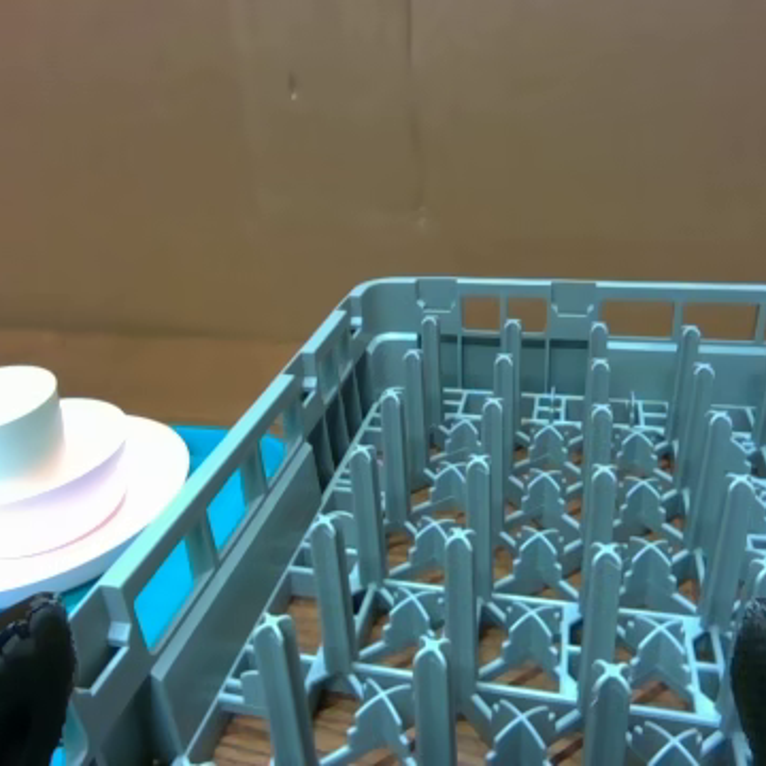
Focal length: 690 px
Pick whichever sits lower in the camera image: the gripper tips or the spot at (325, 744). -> In the camera image, the spot at (325, 744) appears lower than the gripper tips.
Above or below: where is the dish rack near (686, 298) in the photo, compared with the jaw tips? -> In the photo, the dish rack near (686, 298) is above the jaw tips.
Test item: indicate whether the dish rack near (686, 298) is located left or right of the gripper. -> Hmm, right.
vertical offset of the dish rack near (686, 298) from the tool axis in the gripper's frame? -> The gripper should go 72 mm down.
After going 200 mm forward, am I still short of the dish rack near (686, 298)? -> Yes
